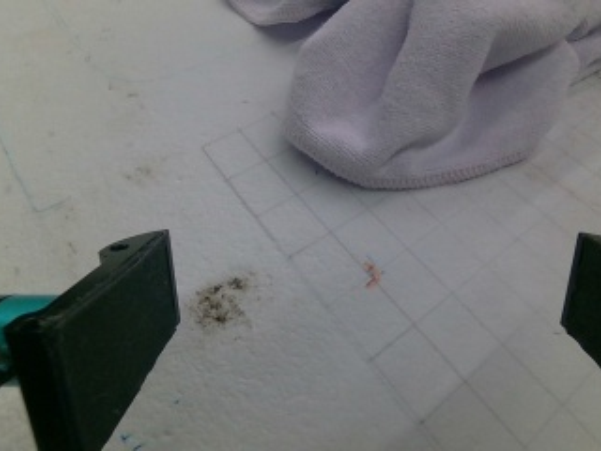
Farther one, pixel (188, 228) or pixel (502, 421)?
Answer: pixel (188, 228)
For my depth test, please say which of pixel (134, 359) and pixel (194, 248) is the farther object.
Answer: pixel (194, 248)
Tell me how far into the scene pixel (352, 136) sits, measured from the camera. I need it in inches.
Answer: about 6.7in
What is the distance between pixel (194, 248) and pixel (502, 421), measured point to point in inches?
Answer: about 4.8in
how far away is pixel (207, 222) from pixel (188, 228)
I need it in inches.
Answer: about 0.3in
Roughly how far is pixel (493, 25) from pixel (352, 136) in the actual scene in inches?
Answer: about 2.7in
